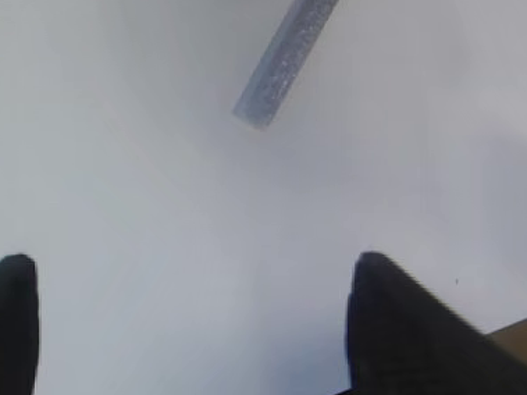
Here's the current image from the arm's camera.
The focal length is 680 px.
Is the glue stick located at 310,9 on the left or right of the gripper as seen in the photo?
I'd say right.
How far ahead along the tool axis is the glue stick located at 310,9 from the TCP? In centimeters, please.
The glue stick located at 310,9: 23 cm.
